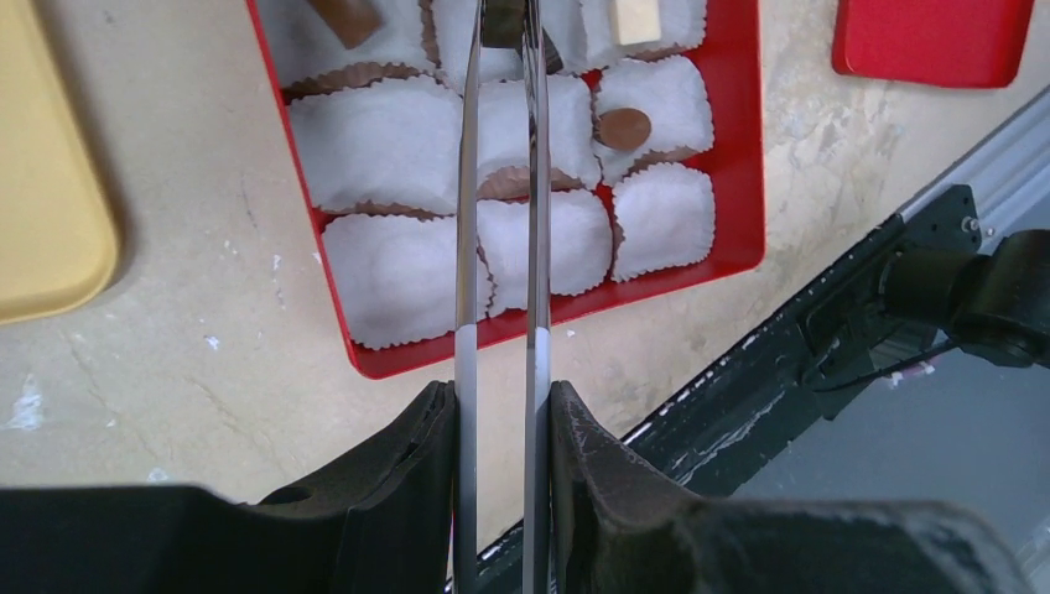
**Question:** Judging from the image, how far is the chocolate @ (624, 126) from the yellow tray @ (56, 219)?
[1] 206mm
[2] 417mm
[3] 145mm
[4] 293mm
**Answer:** 4

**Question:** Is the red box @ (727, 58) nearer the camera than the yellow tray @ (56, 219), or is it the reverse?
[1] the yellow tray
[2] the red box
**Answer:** 1

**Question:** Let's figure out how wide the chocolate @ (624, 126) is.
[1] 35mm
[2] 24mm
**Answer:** 2

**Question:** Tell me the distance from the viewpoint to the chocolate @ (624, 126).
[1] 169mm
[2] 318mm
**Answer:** 2

